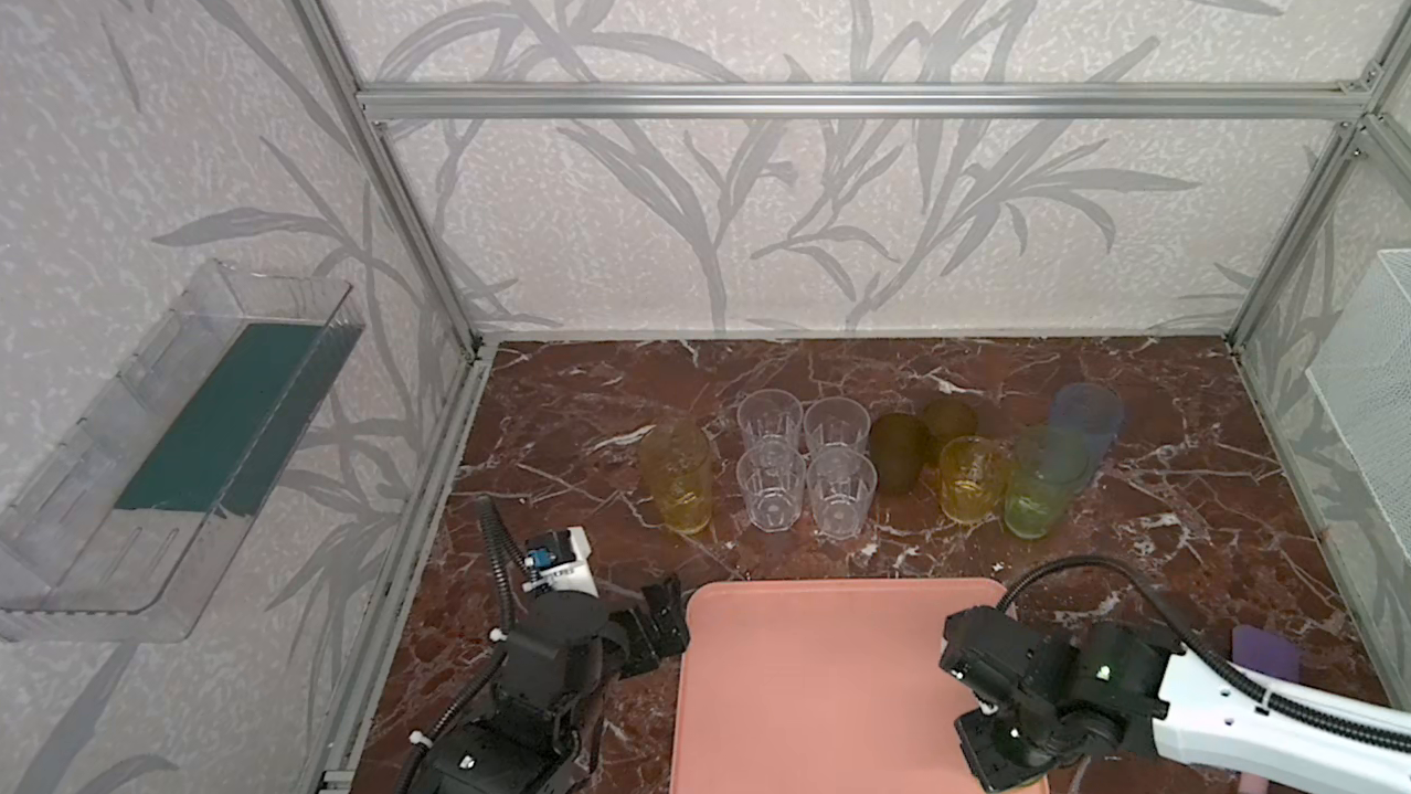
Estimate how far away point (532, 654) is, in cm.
56.1
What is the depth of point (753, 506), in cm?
103.4
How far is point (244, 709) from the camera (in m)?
0.81
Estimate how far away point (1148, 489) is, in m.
1.07
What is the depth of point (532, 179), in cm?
107.5
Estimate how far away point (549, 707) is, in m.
0.57
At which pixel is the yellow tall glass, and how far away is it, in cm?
(672, 453), 108.6 cm
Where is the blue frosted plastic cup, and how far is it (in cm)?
(1080, 416), 100.4 cm
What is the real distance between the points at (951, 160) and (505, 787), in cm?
86.5
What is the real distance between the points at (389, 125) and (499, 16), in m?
0.21
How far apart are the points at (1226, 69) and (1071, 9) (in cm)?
21.4
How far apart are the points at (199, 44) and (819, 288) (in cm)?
75.9
